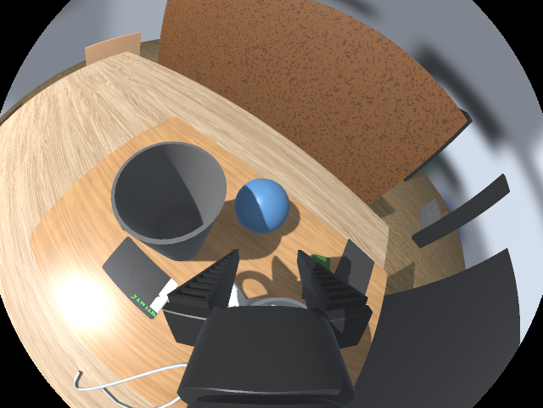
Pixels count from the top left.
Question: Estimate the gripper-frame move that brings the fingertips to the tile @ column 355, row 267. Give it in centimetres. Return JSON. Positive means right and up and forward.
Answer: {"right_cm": 14, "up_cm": -8, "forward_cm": 11}

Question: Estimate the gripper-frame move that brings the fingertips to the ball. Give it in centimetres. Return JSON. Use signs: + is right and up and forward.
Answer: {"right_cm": -1, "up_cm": 3, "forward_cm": 5}

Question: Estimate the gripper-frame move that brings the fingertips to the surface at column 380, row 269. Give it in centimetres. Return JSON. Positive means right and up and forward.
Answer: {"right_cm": 21, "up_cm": -11, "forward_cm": 13}

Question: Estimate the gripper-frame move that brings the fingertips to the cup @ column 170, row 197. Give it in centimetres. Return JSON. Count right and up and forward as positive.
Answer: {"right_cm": -10, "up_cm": 4, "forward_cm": 4}

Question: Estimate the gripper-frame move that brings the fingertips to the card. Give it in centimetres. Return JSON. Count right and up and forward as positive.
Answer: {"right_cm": -14, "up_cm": -4, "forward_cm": 1}

